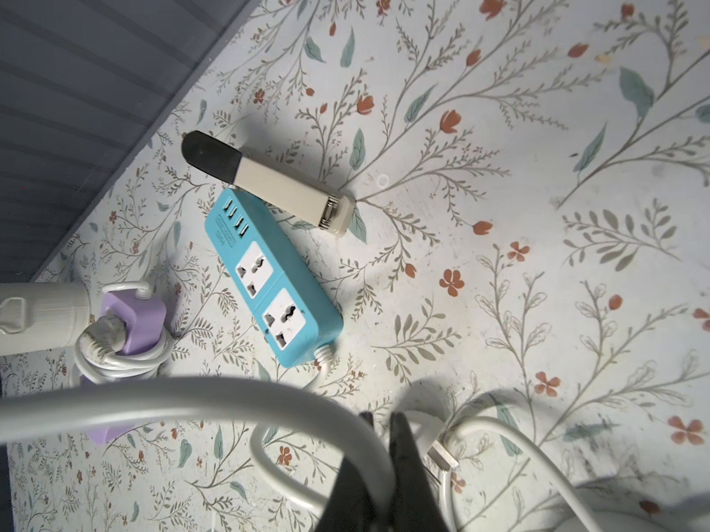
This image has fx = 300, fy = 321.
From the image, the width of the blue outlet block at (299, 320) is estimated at six centimetres.
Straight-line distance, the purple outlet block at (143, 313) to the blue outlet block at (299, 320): twenty centimetres.
